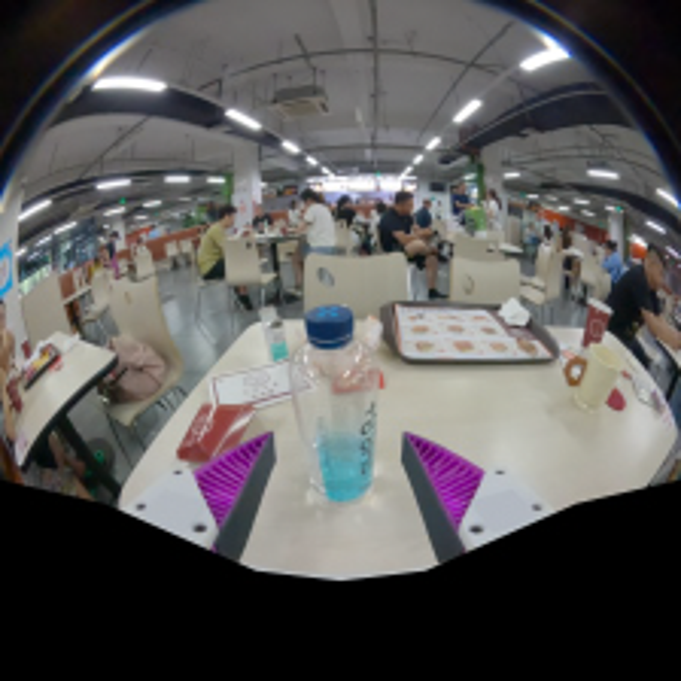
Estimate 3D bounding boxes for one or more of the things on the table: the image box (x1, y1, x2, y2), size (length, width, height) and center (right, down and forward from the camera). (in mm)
clear plastic water bottle: [289, 307, 380, 502], [60, 42, 204], [-1, 80, 210] mm

